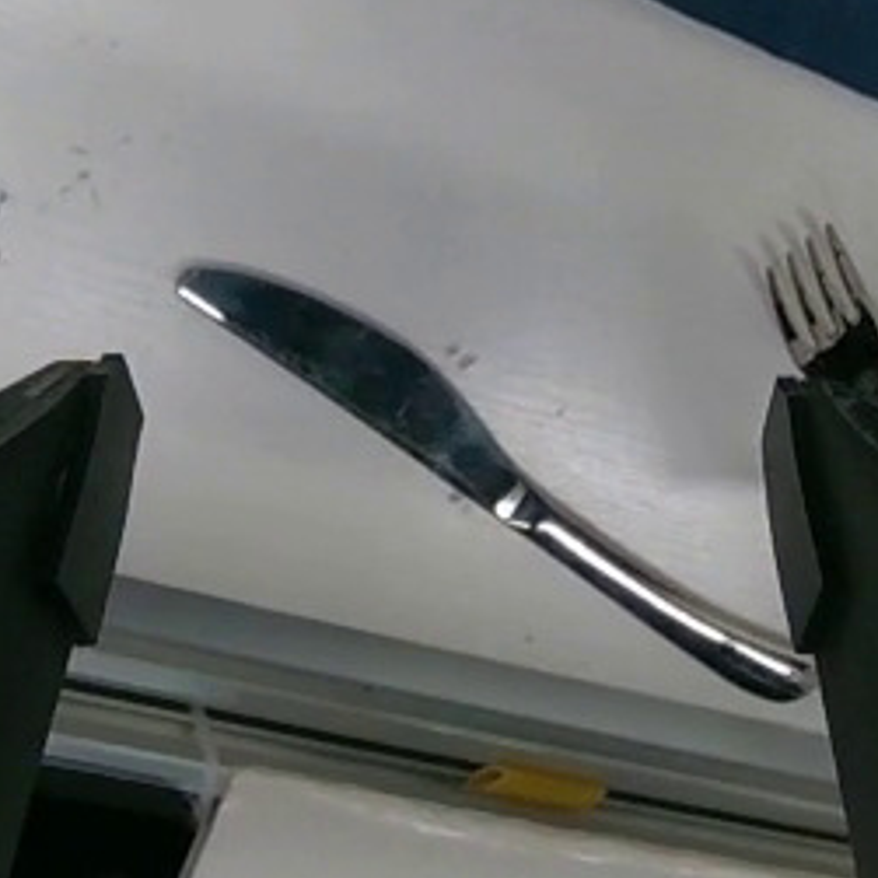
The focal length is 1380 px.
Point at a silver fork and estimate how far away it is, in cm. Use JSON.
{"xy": [827, 320], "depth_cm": 37.3}
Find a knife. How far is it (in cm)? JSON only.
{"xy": [323, 341], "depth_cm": 34.2}
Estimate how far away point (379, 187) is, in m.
0.335
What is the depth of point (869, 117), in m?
0.357
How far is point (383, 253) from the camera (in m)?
0.340
